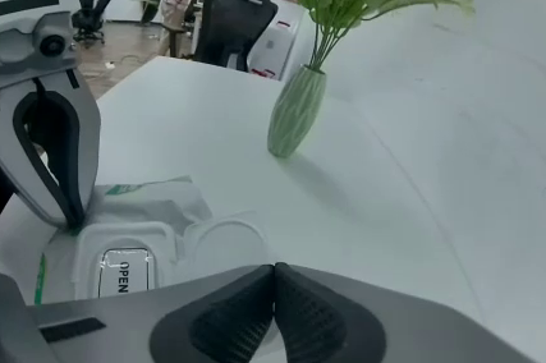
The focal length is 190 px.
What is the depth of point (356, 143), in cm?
40.8
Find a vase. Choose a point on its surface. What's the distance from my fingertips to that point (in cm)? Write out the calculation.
Where the fingertips would meet: pixel (261, 260), depth ≈ 10.7 cm
Vase: pixel (297, 108), depth ≈ 22.6 cm
Ahead = object depth − fingertip depth = 22.6 − 10.7 = 11.9 cm
Right of the fingertips ≈ 3.5 cm
Down from the fingertips ≈ -12.7 cm
Straight-line distance = √(ahead² + right² + down²) = √(11.9² + 3.5² + (-12.7)²) = 17.8 cm
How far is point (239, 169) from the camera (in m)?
0.250
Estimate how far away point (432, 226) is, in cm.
28.1
